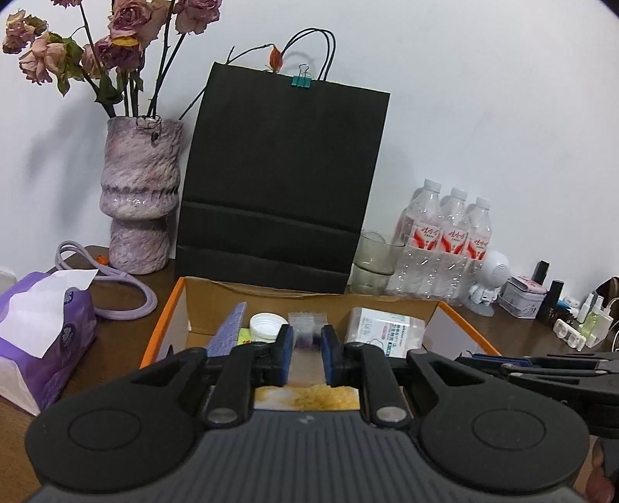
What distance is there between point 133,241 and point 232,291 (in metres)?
0.209

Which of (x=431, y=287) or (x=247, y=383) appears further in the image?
(x=431, y=287)

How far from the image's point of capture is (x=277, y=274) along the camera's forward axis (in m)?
0.409

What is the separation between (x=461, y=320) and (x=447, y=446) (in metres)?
0.318

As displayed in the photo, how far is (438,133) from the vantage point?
1.511 ft

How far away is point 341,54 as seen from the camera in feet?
1.317

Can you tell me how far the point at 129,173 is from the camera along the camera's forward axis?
328 mm

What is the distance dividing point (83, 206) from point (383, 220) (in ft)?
1.966

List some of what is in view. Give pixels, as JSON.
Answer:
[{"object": "clear packet", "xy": [306, 328]}]

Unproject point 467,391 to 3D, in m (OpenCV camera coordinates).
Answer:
(0.043, 0.035, 0.062)

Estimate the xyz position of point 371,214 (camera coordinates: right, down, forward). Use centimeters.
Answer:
(11.6, -8.3, 51.3)

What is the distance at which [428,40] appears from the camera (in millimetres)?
390

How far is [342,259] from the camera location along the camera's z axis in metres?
0.406

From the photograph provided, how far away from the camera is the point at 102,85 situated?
272mm

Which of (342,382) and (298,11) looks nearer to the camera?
(342,382)

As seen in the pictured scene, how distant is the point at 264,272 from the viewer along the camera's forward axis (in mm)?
407

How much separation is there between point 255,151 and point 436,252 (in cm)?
35.2

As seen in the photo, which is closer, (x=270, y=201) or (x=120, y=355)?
(x=120, y=355)
